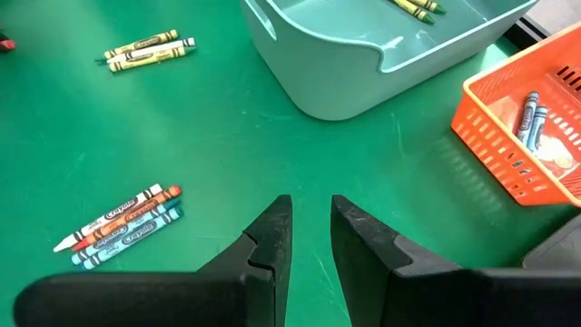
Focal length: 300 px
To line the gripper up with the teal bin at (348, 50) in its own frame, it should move 23 mm to the right and 56 mm up.
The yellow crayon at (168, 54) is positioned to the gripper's left.
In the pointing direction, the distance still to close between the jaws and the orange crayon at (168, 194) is 125 mm.
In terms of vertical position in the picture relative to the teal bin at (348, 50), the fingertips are further down.
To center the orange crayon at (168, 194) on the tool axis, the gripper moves 112 mm to the left and 57 mm down.
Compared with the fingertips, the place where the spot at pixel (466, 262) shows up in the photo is lower.
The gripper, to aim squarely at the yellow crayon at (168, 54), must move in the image up.
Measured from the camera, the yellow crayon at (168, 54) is 309 mm away.
